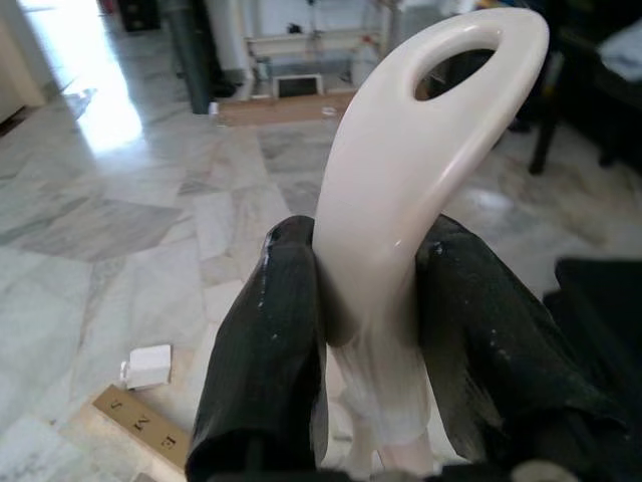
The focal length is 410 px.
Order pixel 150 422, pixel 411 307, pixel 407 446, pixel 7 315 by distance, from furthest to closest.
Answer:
pixel 7 315 > pixel 150 422 > pixel 407 446 > pixel 411 307

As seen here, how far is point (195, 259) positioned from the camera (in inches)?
44.43

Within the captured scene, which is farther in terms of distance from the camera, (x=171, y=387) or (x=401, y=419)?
(x=171, y=387)

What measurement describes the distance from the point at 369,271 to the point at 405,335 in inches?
0.78

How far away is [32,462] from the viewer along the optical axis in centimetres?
74.3

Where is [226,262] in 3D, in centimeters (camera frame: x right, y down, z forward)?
(-25.9, 7.6, 111.0)

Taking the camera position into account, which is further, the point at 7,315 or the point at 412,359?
the point at 7,315

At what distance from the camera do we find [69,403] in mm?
823

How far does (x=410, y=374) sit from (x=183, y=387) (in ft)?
2.808

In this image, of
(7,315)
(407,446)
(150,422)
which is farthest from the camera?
(7,315)

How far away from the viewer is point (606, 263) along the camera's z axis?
0.807 meters

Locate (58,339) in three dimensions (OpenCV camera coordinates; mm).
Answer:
(-614, 247, 943)

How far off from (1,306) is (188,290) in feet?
1.584

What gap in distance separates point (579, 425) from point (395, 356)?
0.032m

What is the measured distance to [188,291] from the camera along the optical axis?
1035mm

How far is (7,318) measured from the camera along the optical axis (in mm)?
1005

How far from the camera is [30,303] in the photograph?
40.87 inches

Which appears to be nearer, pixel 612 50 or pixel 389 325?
pixel 389 325

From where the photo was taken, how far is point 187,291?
3.395 ft

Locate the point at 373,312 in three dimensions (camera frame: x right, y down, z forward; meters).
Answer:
(0.009, 0.014, 0.071)

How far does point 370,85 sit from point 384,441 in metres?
0.086

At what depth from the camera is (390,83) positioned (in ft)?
0.225

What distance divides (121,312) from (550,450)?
42.42 inches
